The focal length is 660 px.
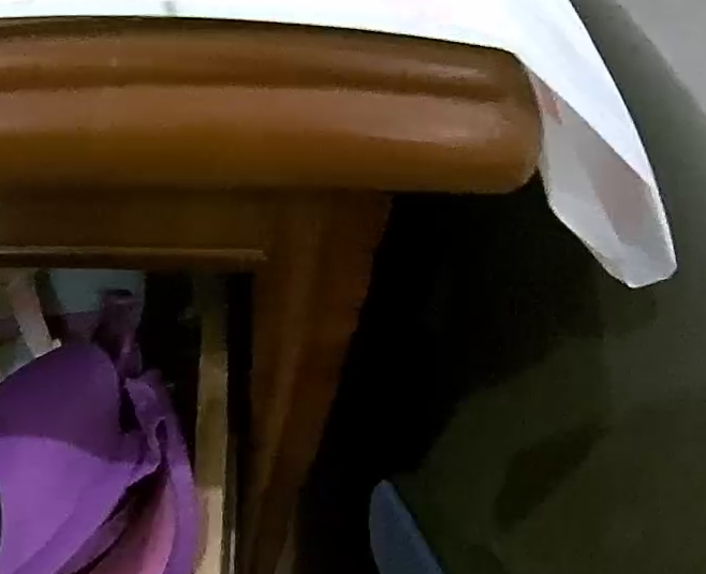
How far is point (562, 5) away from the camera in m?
0.185

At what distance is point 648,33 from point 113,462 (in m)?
0.222

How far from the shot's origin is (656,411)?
18.8 centimetres

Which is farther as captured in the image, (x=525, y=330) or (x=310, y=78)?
(x=525, y=330)

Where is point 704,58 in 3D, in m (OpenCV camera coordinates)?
(0.128, -0.077, 0.199)

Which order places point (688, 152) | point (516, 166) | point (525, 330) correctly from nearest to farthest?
point (516, 166) → point (688, 152) → point (525, 330)

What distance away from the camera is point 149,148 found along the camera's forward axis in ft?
0.334

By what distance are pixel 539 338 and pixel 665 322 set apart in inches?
3.64

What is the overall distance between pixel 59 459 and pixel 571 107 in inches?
6.19

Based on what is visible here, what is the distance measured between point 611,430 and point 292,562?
354mm

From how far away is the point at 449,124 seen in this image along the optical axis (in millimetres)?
110

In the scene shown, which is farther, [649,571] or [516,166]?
[649,571]

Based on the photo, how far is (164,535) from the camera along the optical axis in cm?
18.4

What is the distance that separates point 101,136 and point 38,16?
23 millimetres

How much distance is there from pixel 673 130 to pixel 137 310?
0.650 ft

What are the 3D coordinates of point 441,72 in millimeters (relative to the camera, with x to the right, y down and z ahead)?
(16, -35, 107)

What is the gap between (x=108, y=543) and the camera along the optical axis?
18.8cm

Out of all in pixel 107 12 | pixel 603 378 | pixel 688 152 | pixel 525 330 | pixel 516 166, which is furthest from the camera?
pixel 525 330

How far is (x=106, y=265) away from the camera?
0.169 m

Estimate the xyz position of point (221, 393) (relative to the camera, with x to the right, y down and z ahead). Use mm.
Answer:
(-45, 37, 224)

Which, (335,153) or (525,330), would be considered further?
(525,330)

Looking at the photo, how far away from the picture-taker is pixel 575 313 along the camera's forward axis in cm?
24.7

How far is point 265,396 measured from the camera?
229 mm
